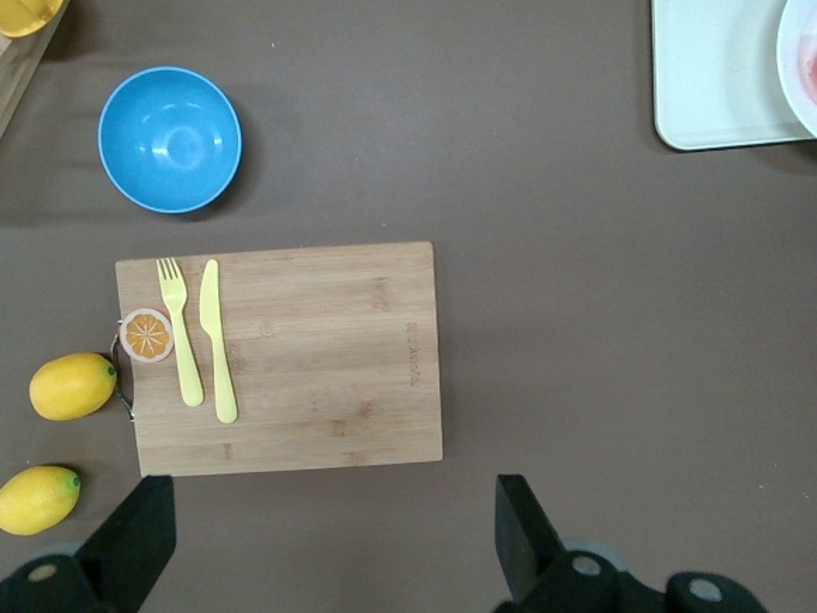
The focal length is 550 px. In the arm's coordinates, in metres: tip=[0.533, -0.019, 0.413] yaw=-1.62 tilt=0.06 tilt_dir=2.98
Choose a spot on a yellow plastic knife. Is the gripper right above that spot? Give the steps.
Yellow plastic knife: pixel (211, 313)
Going straight down, the gripper lands at: (363, 283)
Error right in the image ≈ -0.157 m
Error up in the image ≈ -0.027 m
Image right, in the arm's axes = (cos(yaw), sin(yaw)) = (cos(-1.62), sin(-1.62)) = (-0.049, -0.999)
Image up, in the arm's axes = (-sin(yaw), cos(yaw)) = (0.999, -0.049)
Move = error right × image right + error up × image up = -0.157 × (-0.049, -0.999) + (-0.027) × (0.999, -0.049) = (-0.019, 0.158) m
New position = tip + move = (0.533, -0.019) + (-0.019, 0.158) = (0.514, 0.139) m
Length of the move = √((-0.019)² + 0.158²) = 0.159 m
Lined up (within 0.02 m)? 0.159 ≥ 0.02, so no
